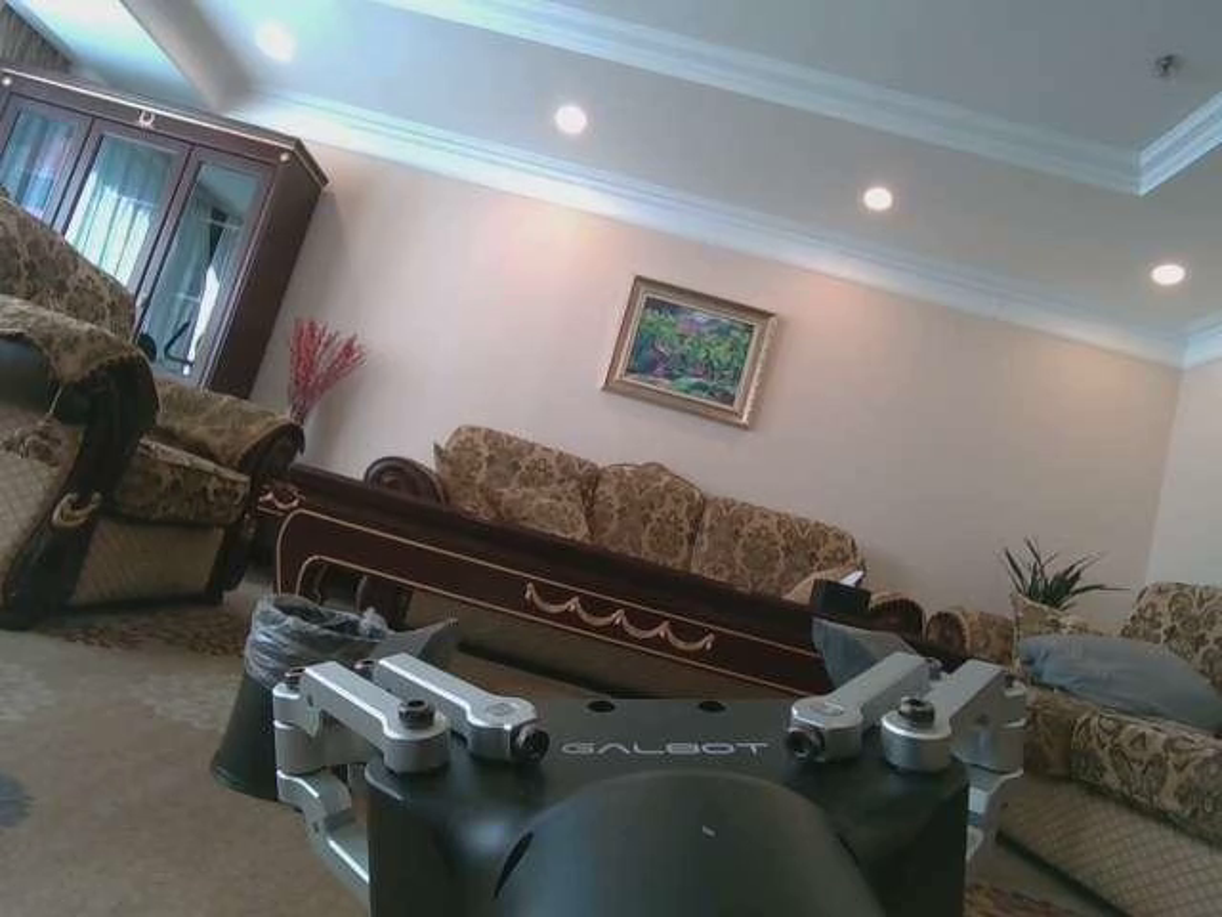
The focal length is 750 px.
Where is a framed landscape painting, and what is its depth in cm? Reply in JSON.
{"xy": [690, 348], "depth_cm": 394.4}
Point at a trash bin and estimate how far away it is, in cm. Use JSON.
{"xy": [294, 631], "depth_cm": 114.4}
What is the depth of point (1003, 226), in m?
3.500
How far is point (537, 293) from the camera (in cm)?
399.5
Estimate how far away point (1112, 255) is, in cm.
348.7
